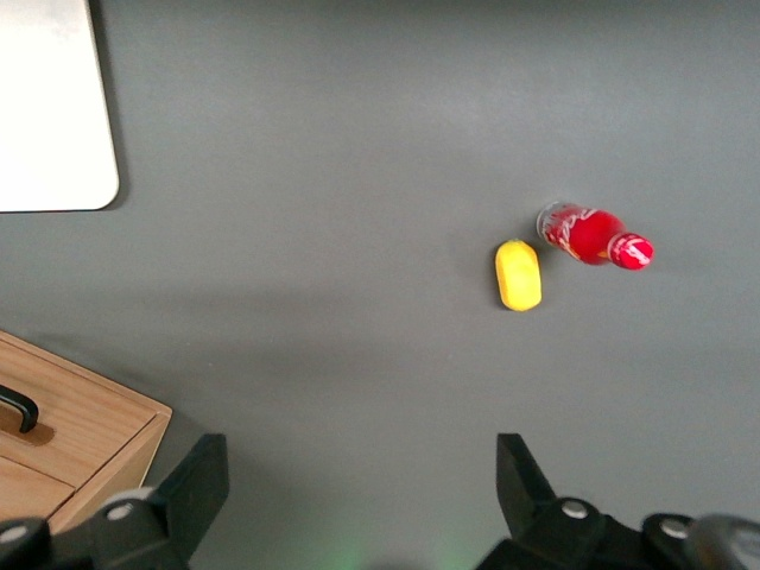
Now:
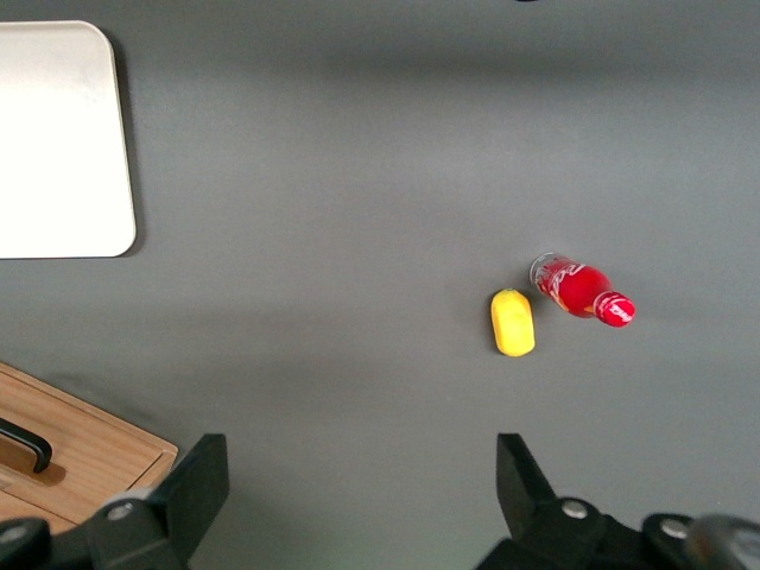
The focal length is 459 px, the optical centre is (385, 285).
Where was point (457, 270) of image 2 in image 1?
[460, 220]
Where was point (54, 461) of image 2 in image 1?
[41, 421]
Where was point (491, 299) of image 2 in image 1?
[495, 251]
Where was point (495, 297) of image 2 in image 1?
[500, 248]
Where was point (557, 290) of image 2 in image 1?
[567, 236]
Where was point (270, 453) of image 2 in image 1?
[266, 413]
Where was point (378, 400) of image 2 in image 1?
[377, 359]
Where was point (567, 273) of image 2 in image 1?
[578, 218]
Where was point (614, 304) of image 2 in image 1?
[631, 245]
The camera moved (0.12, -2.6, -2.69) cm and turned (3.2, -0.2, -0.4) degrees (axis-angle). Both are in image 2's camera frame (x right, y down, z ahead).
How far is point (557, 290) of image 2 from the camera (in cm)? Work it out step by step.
In image 1: (567, 236)
Lens distortion: small
With the camera's turn undone = (567, 236) rotated by (-3.2, 0.2, 0.4) degrees = (568, 263)
Parallax in y = 263 - 290 = -27 px
Pixels from centre = 263 - 285 = -22 px
Depth = (focal length × move down - pixels from centre × move ahead) / parallax = (459 × (-2.6) - (-22) × (-2.69)) / (-27) = (-1193.4 - 59.18) / (-27) = -1252.58 / (-27) = 46.4 cm
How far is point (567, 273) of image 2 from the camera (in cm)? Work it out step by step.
In image 1: (578, 218)
Lens distortion: small
With the camera's turn undone = (578, 218) rotated by (-3.2, 0.2, 0.4) degrees = (579, 245)
Parallax in y = 245 - 273 = -28 px
Pixels from centre = 245 - 285 = -40 px
Depth = (focal length × move down - pixels from centre × move ahead) / parallax = (459 × (-2.6) - (-40) × (-2.69)) / (-28) = (-1193.4 - 107.6) / (-28) = -1301 / (-28) = 46.5 cm
